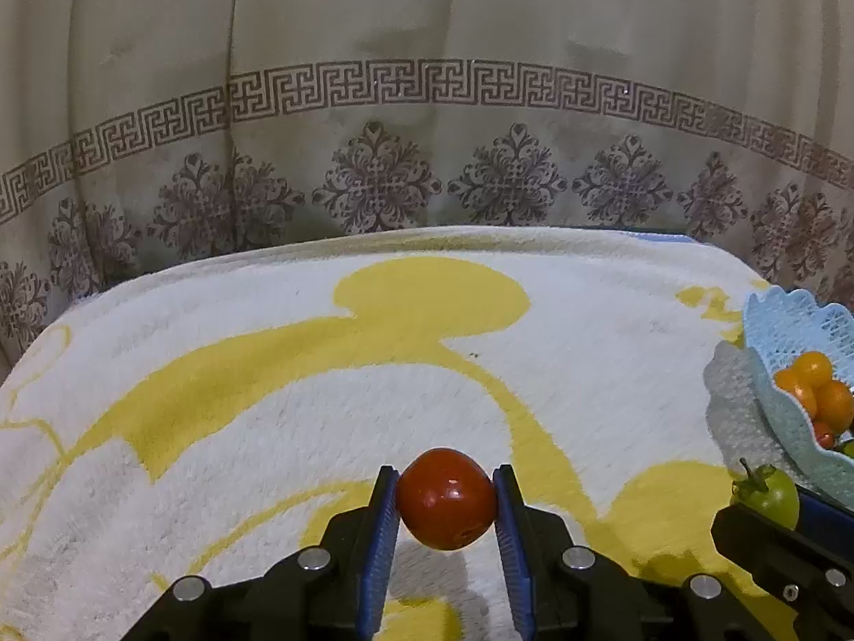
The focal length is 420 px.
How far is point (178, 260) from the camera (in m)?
0.421
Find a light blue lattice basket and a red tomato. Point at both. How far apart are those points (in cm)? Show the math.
Light blue lattice basket: at (784, 324), depth ≈ 25.2 cm
Red tomato: at (444, 495), depth ≈ 10.6 cm
Offset in the image plane ≈ 27.5 cm
Depth offset = 25.2 − 10.6 = 14.6 cm
Total distance = √(offset in the image plane² + depth offset²) = √(27.5² + 14.6²) = 31.1 cm
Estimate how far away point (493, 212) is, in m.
0.471
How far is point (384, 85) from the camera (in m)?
0.356
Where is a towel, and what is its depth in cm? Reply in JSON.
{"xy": [193, 420], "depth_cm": 21.4}
